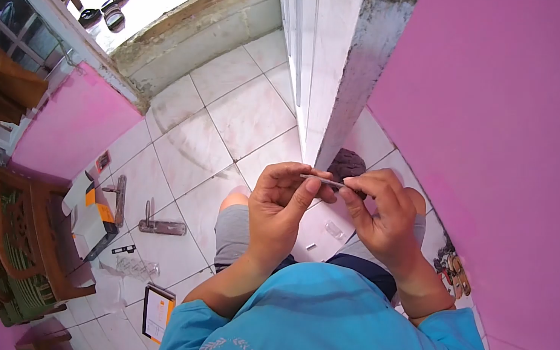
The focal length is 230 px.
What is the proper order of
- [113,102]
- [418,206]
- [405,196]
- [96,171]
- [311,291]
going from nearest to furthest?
[405,196]
[311,291]
[418,206]
[113,102]
[96,171]

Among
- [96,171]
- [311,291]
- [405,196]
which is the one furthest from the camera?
[96,171]

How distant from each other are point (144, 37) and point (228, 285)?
925 mm

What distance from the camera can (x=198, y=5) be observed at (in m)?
0.709

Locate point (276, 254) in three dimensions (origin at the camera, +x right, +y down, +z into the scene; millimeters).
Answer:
(-5, 96, 268)

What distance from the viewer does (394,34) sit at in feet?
0.379

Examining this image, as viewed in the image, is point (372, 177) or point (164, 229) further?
point (164, 229)

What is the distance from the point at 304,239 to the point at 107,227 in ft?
2.756

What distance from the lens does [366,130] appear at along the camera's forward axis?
2.836 ft

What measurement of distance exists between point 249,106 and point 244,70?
0.654 ft

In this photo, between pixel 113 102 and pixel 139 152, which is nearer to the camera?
pixel 113 102

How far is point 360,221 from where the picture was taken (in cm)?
24.9

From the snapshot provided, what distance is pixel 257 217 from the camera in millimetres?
266

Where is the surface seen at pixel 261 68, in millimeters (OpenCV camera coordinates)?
(-86, -474, 964)

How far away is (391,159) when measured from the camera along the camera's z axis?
834 millimetres

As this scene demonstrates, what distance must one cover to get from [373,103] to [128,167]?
3.672ft

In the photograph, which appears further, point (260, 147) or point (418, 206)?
point (260, 147)

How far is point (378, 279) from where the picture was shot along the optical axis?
459 mm

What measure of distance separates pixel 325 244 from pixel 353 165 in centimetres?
30.8

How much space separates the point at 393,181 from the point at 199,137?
0.851m

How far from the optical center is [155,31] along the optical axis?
69.1 centimetres

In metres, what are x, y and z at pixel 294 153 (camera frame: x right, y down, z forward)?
(0.055, -0.080, 0.855)

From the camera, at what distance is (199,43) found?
2.903 feet
